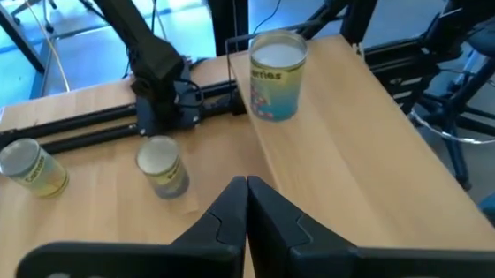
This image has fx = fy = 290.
Input: In this picture, how far from the camera is the blue-labelled can at (x=279, y=48)? Reply in plain English.
Output: From the lens, the blue-labelled can at (x=279, y=48) is about 34.9 centimetres away.
Input: In this picture, how far from the camera is the white-topped can at (x=157, y=159)? Reply in plain English.
Output: From the lens, the white-topped can at (x=157, y=159) is about 43.8 centimetres away.
Input: Planning a pinch grasp on the blue-labelled can at (x=279, y=48): how wide is it? Reply in plain English.
Output: Measured across, the blue-labelled can at (x=279, y=48) comes to 6.0 centimetres.
Input: How far should the jaws open to grab the white-topped can at (x=157, y=159)? Reply in plain English.
Output: A grasp on the white-topped can at (x=157, y=159) requires a jaw opening of about 5.7 centimetres.
